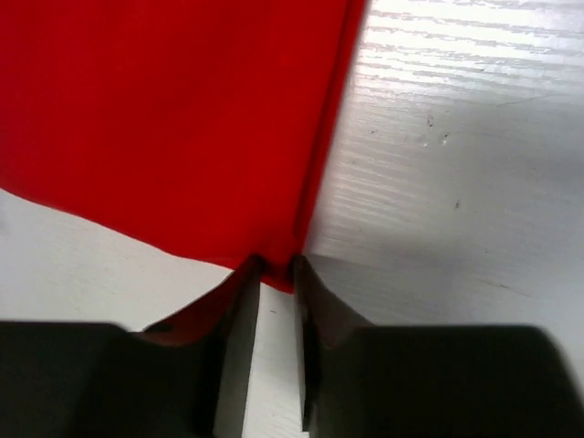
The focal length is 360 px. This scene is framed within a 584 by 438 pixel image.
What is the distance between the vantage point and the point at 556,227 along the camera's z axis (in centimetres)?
10.9

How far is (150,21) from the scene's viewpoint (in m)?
0.132

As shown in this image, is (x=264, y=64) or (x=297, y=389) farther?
(x=297, y=389)

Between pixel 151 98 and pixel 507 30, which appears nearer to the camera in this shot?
pixel 507 30

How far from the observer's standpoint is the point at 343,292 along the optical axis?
0.145 meters

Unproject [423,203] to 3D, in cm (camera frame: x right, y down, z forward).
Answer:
(4.5, -0.7, 12.2)

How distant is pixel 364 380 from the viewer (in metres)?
0.031

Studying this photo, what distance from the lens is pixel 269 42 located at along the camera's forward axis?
119 millimetres

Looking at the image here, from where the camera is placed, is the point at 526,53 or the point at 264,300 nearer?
the point at 526,53

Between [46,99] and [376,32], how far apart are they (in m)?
0.155

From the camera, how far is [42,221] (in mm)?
213

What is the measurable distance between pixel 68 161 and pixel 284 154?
0.387 ft

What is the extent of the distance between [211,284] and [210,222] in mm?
36

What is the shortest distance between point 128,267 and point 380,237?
13.8 cm

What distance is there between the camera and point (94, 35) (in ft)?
0.478

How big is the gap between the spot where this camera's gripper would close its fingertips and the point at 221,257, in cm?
2.7

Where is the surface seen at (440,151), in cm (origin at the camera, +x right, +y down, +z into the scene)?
(4.8, -2.4, 11.5)

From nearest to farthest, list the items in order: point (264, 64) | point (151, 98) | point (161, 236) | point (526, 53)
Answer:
point (526, 53), point (264, 64), point (151, 98), point (161, 236)

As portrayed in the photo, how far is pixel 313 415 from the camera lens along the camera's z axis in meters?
0.056

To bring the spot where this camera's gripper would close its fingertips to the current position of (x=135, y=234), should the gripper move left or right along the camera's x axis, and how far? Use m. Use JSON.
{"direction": "left", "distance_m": 0.072}

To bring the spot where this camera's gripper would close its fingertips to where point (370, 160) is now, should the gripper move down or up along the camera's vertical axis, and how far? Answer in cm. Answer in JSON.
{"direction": "up", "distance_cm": 3.9}

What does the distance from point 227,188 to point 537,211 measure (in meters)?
0.108

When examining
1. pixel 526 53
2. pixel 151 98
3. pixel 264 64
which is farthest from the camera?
pixel 151 98

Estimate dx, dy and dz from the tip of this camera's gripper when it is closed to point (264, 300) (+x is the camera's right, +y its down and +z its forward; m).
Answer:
(-0.006, 0.018, 0.013)

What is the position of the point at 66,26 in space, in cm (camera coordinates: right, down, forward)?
(-9.7, -8.5, 15.1)

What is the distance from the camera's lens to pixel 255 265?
0.430 ft

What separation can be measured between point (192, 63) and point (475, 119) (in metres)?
0.100
